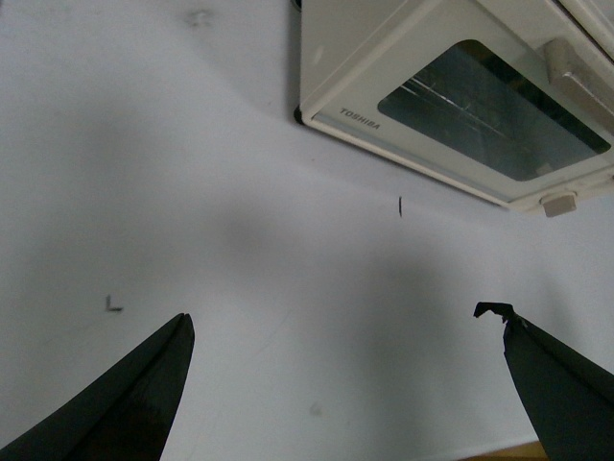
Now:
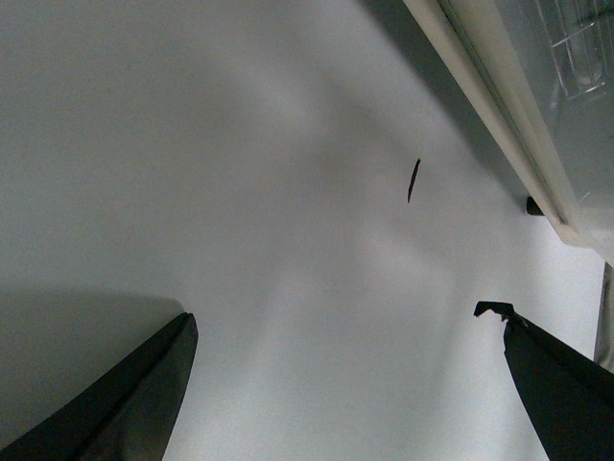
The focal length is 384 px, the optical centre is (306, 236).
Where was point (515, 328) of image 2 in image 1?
on the gripper
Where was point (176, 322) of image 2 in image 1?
on the gripper
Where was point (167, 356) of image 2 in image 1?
on the gripper
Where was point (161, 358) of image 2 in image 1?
on the gripper
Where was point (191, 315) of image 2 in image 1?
on the gripper
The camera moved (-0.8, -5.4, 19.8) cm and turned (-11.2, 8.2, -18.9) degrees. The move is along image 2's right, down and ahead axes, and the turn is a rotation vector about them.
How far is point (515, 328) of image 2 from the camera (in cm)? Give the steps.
In image 1: it moves with the camera, so can't triangulate
Depth by eye ≈ 9.4 cm
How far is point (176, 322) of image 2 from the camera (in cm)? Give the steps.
In image 1: it moves with the camera, so can't triangulate
Depth by eye ≈ 9.2 cm
